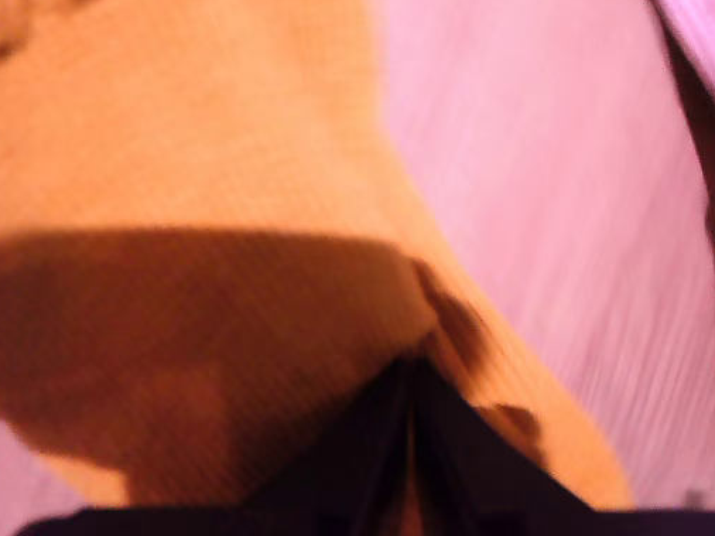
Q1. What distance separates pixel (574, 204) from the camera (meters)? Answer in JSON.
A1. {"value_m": 0.141}

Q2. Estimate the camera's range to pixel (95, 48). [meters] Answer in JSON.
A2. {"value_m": 0.108}

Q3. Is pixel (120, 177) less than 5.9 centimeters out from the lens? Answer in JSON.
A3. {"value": false}

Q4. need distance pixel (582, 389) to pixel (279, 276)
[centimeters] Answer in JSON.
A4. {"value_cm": 8.3}

